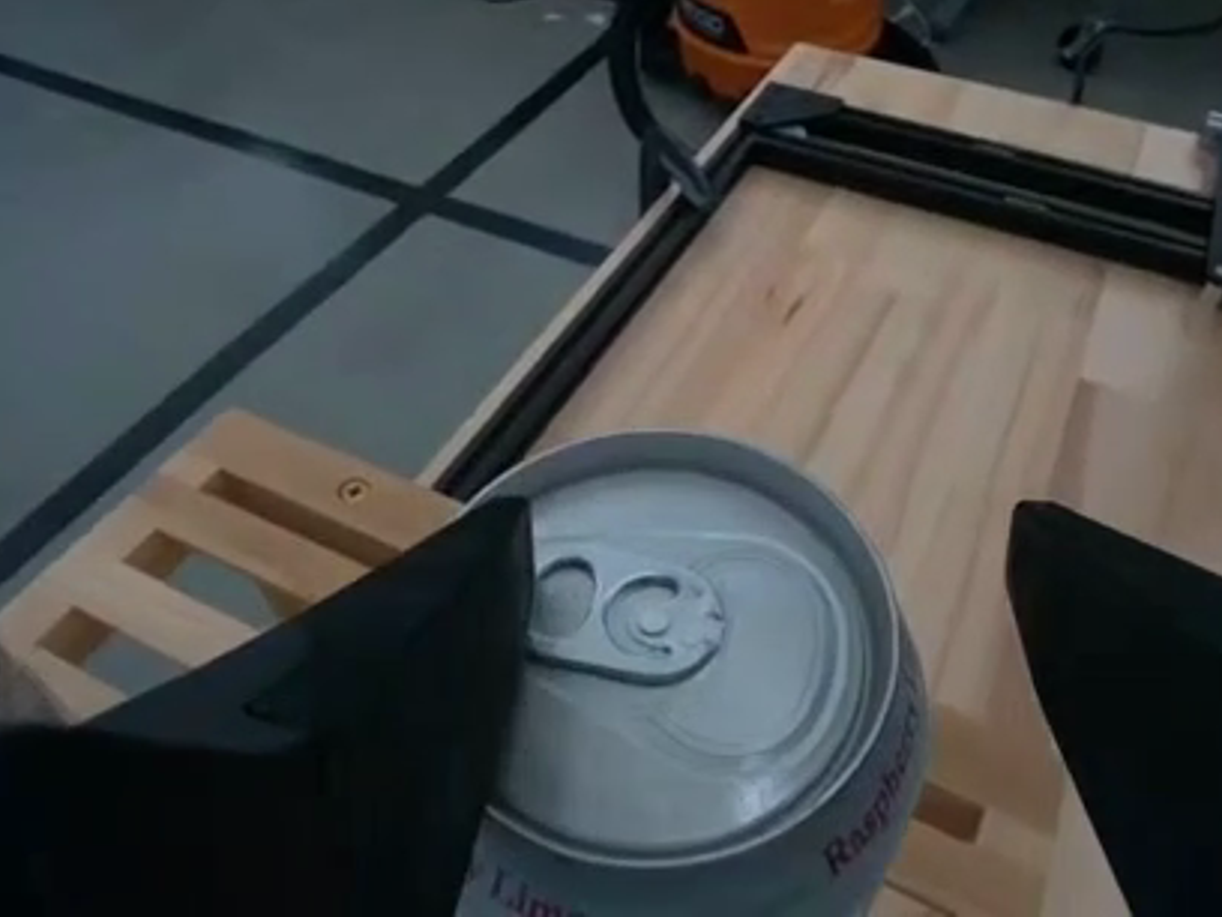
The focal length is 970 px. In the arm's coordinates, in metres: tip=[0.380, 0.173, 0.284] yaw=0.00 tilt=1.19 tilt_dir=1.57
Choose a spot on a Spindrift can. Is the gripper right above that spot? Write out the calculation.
Spindrift can: at (723, 732)
Where the gripper would land: (784, 586)
Error right in the picture: about -0.007 m
Error up in the picture: about -0.016 m
Picture right, in the arm's axes = (cos(yaw), sin(yaw)) = (cos(0.00), sin(0.00)) = (1.000, 0.000)
Picture up, in the arm's axes = (-sin(yaw), cos(yaw)) = (0.000, 1.000)
Move = error right * picture right + error up * picture up = -0.007 * (1.000, 0.000) + (-0.016) * (0.000, 1.000) = (-0.007, -0.016) m
Target = tip + move = (0.380, 0.173) + (-0.007, -0.016) = (0.373, 0.157) m
Length of the move = sqrt((-0.007)^2 + (-0.016)^2) = 0.017 m
Lined up (within 0.02 m)? 0.017 < 0.02, so yes
